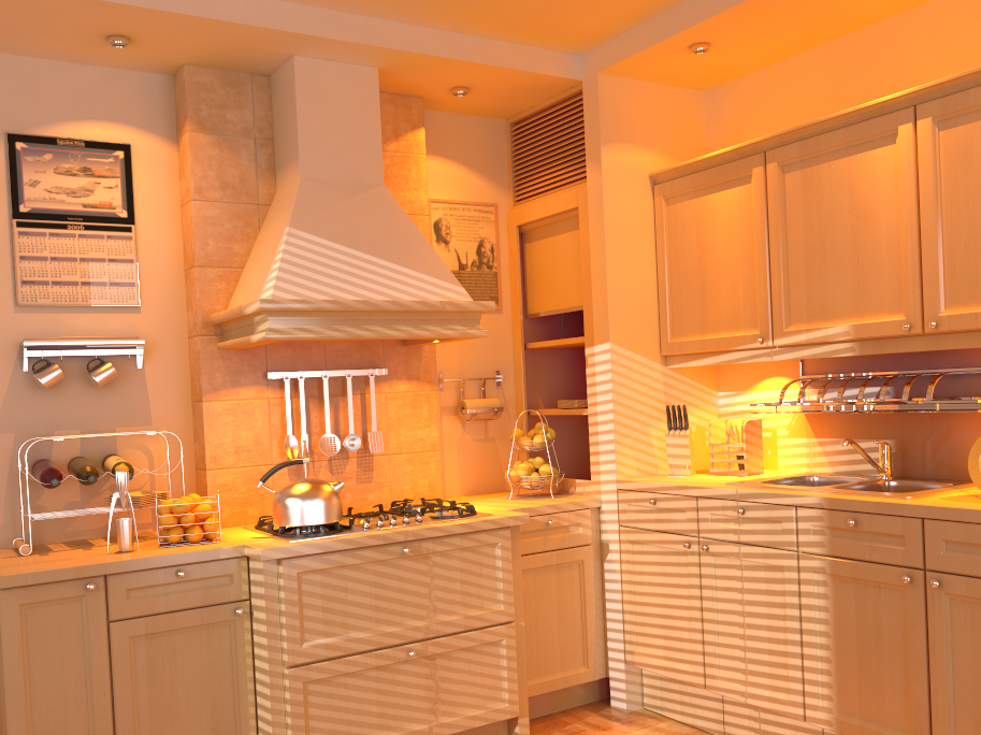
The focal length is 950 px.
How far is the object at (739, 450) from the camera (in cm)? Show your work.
Endpoints: (736, 418), (736, 475)
Real span ≈ 23.3 cm
Apparent span = 475 - 418 = 57 px
Distance from the camera = focal length · real span / apparent span = 950 · 23.3 / 57 = 388.3 cm
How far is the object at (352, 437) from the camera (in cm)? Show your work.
Endpoints: (351, 375), (351, 451)
Real span ≈ 30.4 cm
Apparent span = 451 - 375 = 76 px
Distance from the camera = focal length · real span / apparent span = 950 · 30.4 / 76 = 380.0 cm
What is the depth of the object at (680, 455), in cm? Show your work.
Endpoints: (678, 430), (681, 475)
Real span ≈ 18.8 cm
Apparent span = √((681 - 678)² + (475 - 430)²) = 45 px
Distance from the camera = focal length · real span / apparent span = 950 · 18.8 / 45 = 396.9 cm
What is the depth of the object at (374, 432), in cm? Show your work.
Endpoints: (369, 375), (378, 453)
Real span ≈ 31.8 cm
Apparent span = √((378 - 369)² + (453 - 375)²) = 79 px
Distance from the camera = focal length · real span / apparent span = 950 · 31.8 / 79 = 382.4 cm
